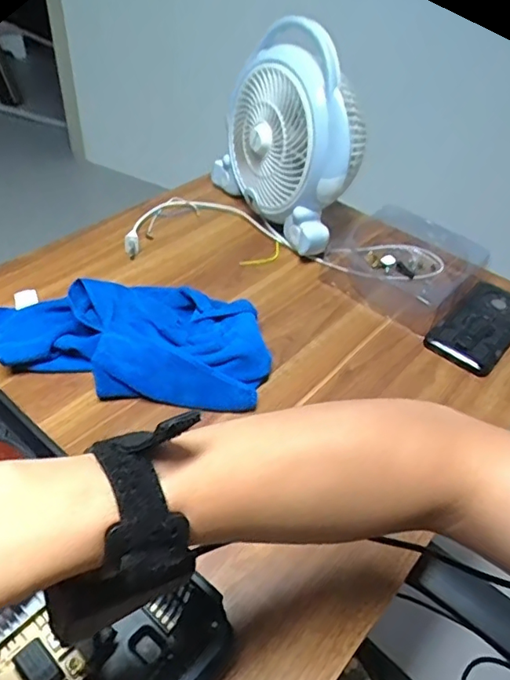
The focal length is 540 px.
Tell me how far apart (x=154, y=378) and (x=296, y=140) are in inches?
15.37

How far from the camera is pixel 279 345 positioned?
63.6 centimetres

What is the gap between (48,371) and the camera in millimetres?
572

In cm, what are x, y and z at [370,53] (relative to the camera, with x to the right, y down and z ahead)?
(20.0, -49.3, 93.5)

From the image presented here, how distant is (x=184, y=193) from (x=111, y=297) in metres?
0.410

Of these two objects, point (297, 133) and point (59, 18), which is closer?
point (297, 133)

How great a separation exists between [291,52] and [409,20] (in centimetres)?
17.1

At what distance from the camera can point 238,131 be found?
0.824 m

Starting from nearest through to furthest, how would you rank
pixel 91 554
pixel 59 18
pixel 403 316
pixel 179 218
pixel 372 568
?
pixel 91 554 → pixel 372 568 → pixel 403 316 → pixel 179 218 → pixel 59 18

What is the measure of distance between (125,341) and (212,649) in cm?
30.5

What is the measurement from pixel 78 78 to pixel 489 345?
2471 millimetres

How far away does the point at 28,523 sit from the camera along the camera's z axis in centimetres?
20.7

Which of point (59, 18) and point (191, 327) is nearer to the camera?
point (191, 327)

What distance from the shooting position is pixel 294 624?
1.354 feet

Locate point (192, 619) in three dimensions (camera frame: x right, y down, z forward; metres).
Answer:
(-0.044, 0.199, 0.386)

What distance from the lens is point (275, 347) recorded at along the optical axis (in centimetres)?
63.3

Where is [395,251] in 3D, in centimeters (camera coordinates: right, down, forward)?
(20.8, -13.1, 80.4)

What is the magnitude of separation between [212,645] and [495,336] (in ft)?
1.606

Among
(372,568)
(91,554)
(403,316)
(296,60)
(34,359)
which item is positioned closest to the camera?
(91,554)

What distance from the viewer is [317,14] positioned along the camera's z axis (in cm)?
106.3

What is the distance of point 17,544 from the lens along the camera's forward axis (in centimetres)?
20.2

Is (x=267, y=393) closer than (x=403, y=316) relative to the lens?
Yes

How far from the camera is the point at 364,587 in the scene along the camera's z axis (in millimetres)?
433
